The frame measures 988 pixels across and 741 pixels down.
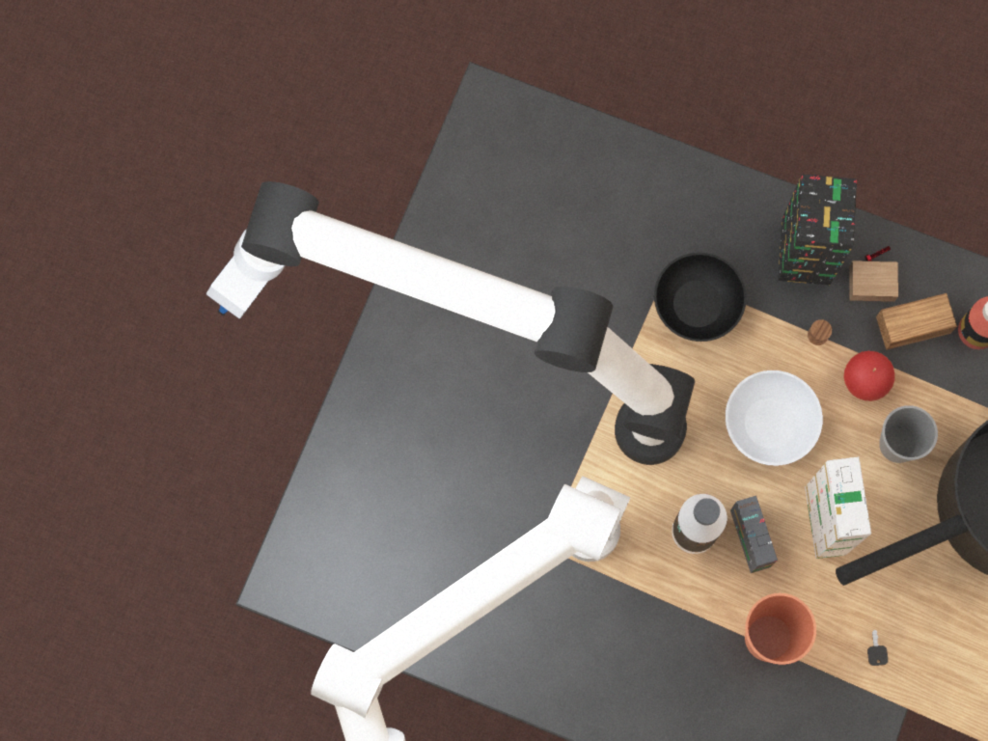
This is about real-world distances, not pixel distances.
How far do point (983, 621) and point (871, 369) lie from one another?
0.34 metres

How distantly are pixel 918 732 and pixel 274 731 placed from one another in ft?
3.34

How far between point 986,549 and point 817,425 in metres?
0.26

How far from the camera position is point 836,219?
7.907 ft

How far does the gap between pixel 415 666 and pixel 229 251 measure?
44.70 inches

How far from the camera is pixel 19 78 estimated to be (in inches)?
136.40

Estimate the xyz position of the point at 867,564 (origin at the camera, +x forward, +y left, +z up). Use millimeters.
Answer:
(2353, -433, -225)

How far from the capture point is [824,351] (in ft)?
8.38

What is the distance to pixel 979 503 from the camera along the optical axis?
8.222 ft

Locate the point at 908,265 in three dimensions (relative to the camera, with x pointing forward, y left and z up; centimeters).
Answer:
(258.1, -52.7, 13.3)

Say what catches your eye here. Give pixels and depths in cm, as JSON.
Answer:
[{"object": "cup", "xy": [908, 434], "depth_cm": 252.6}]

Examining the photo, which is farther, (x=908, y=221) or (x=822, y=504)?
(x=908, y=221)

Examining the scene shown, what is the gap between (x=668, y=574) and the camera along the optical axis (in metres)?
2.49

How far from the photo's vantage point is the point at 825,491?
237.6cm

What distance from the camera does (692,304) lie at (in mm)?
2564

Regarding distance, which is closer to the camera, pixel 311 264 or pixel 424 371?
pixel 424 371

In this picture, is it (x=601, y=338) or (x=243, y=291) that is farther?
(x=243, y=291)

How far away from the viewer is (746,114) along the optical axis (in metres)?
3.45
